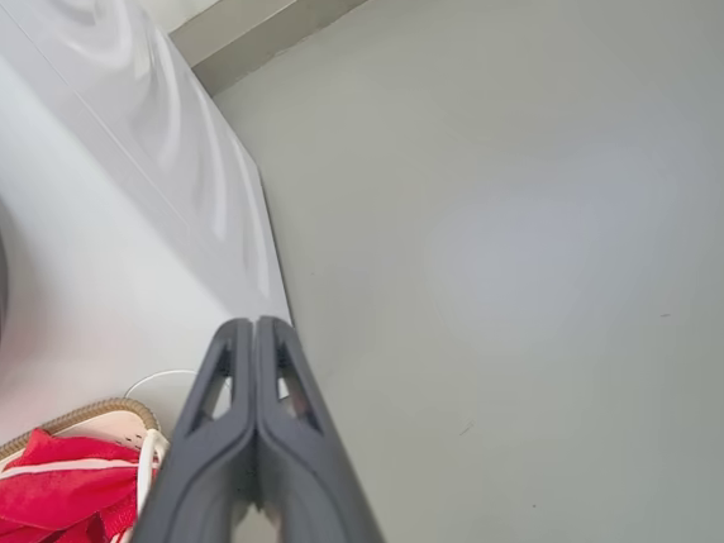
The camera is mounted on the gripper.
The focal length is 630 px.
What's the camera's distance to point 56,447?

54.3 centimetres, roughly.

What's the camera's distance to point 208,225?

58.5 centimetres, roughly.

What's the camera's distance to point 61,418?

56.7 centimetres, roughly.

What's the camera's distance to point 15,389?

53.0 centimetres, roughly.

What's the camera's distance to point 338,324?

71.2 centimetres, roughly.

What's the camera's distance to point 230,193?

73.5 centimetres, roughly.

